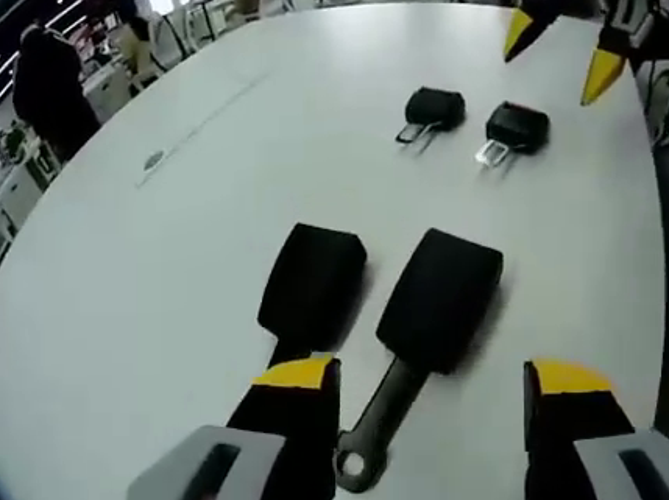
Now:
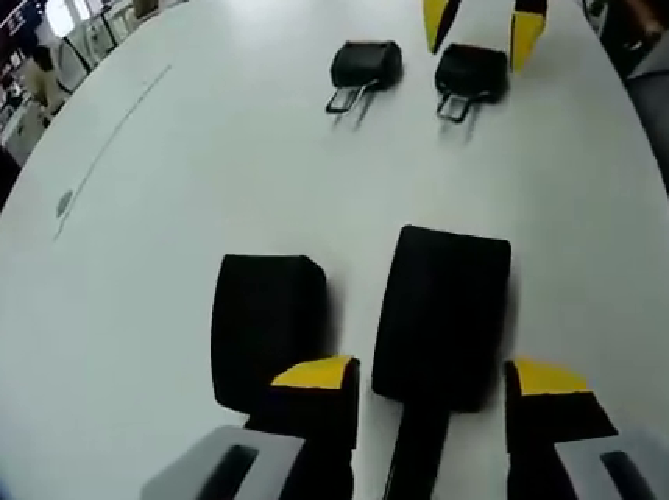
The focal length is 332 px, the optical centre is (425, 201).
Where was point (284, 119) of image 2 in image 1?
[361, 138]
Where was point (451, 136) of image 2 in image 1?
[488, 177]
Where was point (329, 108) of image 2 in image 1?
[399, 138]
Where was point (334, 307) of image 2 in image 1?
[365, 287]
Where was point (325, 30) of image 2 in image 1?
[407, 70]
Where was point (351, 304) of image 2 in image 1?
[376, 286]
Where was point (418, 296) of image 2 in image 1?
[427, 279]
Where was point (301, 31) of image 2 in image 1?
[387, 67]
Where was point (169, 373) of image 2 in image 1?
[217, 305]
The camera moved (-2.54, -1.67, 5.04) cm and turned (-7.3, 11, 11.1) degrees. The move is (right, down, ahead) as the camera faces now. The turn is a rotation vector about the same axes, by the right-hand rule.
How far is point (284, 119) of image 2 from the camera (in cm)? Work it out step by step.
Match in image 1: (361, 138)
Lens distortion: too large to triangulate
Depth by eye ~ 24.5 cm
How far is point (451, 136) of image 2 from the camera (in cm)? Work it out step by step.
Match in image 1: (488, 177)
Lens distortion: small
With the camera's turn undone = (488, 177) rotated by (7.3, -11, -11.1) degrees = (415, 129)
Shift in x = 415 - 451 = -36 px
Pixels from centre = 415 - 425 = -10 px
Depth = (focal length * move right - pixels from centre * move ahead) / shift = (332 * (-2.54) - (-10) * 5.04) / (-36) = (-843.28 - (-50.4)) / (-36) = -792.88 / (-36) = 22.0 cm
